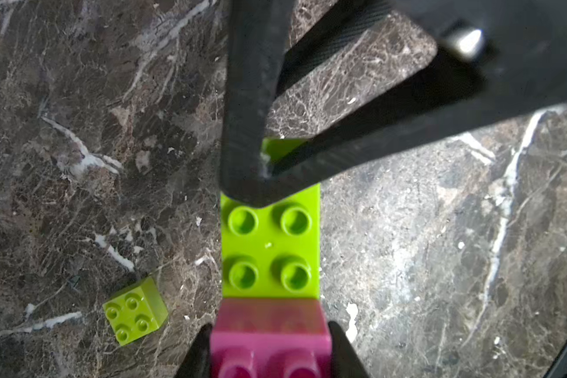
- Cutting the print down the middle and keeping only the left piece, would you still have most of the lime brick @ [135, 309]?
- Yes
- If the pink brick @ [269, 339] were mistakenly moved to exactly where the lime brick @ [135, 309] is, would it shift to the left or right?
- Left
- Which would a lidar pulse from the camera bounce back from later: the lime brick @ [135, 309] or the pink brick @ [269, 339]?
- The lime brick
